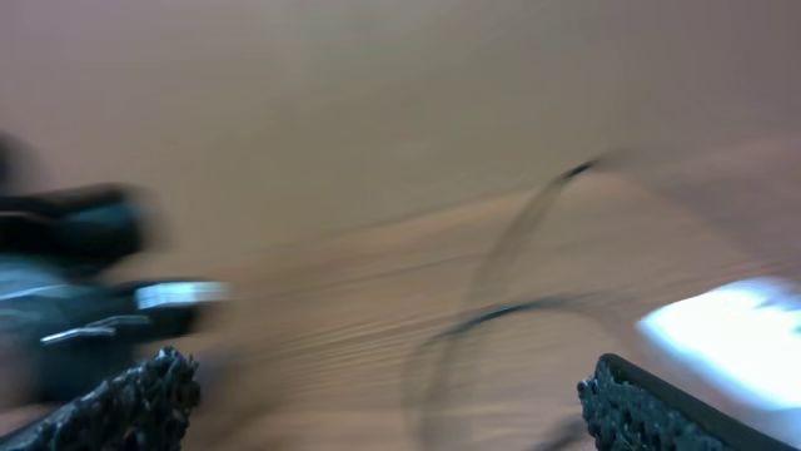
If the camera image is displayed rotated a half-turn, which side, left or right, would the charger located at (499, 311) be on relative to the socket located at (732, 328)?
Right.
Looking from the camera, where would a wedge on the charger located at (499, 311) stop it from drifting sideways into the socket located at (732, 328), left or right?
Right.
